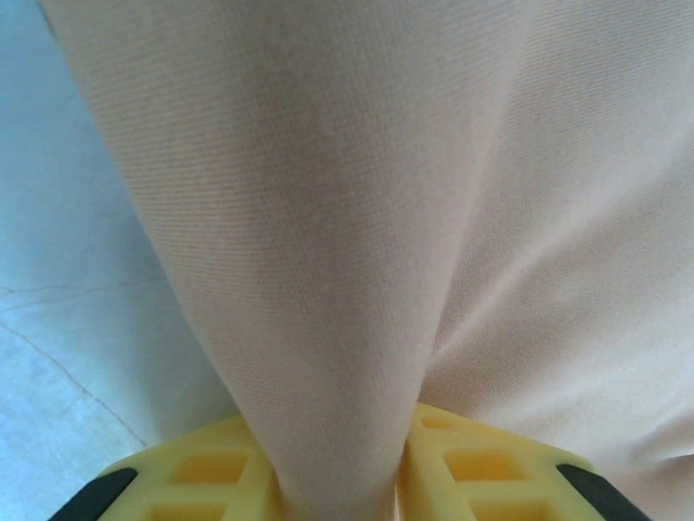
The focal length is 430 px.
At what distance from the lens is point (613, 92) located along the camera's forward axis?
85 mm

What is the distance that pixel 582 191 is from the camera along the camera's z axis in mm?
93

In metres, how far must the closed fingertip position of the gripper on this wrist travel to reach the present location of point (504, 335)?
0.043

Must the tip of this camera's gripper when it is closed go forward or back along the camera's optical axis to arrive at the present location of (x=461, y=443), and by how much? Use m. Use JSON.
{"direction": "back", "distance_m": 0.022}

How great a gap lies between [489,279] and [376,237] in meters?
0.048

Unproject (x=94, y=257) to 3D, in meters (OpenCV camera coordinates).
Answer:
(-0.037, -0.001, 0.064)

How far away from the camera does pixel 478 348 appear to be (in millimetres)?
100

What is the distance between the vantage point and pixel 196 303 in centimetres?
5.7

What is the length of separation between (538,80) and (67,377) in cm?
9.8

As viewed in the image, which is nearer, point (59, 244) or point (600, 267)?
point (59, 244)

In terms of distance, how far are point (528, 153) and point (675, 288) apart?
0.233 feet

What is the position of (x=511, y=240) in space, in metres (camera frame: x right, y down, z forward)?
(0.036, -0.005, 0.089)

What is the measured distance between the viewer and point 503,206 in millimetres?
86

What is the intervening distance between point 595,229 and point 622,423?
0.081 metres

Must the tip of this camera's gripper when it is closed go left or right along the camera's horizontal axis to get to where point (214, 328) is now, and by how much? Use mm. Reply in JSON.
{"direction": "left", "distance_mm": 18}

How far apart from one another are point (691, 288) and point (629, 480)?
0.092 m

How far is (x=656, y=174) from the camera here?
0.335 ft

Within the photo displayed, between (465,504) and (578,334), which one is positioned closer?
(465,504)

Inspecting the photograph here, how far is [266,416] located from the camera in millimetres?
61

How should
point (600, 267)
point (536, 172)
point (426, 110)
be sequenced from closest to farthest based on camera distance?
point (426, 110) < point (536, 172) < point (600, 267)

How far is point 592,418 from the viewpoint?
0.436 ft

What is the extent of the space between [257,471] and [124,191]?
0.046 meters

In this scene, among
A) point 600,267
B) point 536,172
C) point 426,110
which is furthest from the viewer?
point 600,267

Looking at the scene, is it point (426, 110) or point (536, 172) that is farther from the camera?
point (536, 172)

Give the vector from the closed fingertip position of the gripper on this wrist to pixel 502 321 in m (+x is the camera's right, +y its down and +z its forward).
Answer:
(0.037, -0.021, 0.008)

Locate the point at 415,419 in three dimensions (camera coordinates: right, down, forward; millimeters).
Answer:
(14, 29, 79)

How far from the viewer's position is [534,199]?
8.8cm
